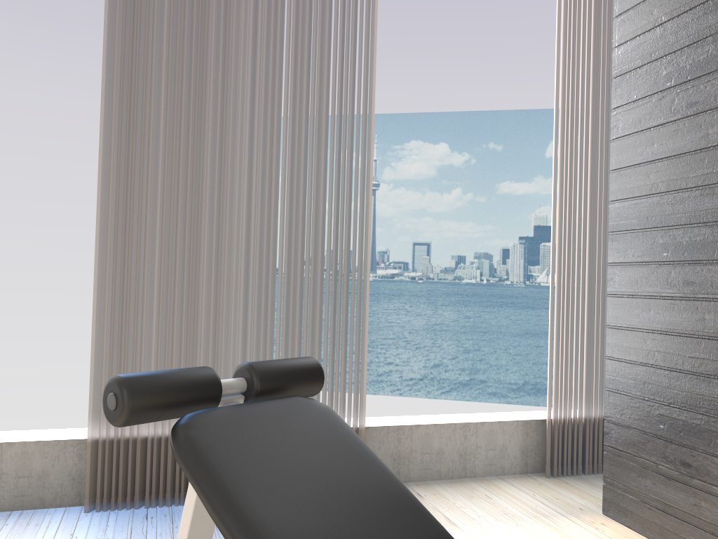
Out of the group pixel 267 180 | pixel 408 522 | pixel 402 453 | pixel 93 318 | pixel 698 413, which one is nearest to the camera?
pixel 408 522

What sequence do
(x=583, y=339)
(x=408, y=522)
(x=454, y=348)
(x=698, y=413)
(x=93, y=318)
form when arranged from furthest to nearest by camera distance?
1. (x=454, y=348)
2. (x=583, y=339)
3. (x=93, y=318)
4. (x=698, y=413)
5. (x=408, y=522)

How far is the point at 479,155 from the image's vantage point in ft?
103

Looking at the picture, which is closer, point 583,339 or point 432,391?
point 583,339

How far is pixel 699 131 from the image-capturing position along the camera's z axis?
2121 millimetres

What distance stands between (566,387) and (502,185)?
29275 millimetres

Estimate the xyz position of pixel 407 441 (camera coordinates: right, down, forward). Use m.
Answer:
(0.22, 0.79, 2.84)

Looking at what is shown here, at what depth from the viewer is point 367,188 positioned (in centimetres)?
271

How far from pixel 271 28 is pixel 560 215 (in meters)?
1.59

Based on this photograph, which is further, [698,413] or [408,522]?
[698,413]

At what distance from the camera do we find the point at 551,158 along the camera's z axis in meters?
30.7

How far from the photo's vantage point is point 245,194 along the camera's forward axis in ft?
8.37

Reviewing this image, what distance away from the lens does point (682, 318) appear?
2.16 meters

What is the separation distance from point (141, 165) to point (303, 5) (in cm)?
98

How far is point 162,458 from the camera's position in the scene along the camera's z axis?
2.44m

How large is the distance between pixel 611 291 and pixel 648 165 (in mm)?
512

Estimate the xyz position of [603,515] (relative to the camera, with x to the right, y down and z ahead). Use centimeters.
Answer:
(98, 99, 250)

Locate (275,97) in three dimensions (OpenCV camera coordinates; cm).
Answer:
(-35, -72, 260)

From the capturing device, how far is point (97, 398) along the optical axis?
2.40 m

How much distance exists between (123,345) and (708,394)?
6.91ft

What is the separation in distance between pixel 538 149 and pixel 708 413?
3054 cm

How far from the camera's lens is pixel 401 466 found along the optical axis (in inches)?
111

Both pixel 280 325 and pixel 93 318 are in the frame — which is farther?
pixel 280 325
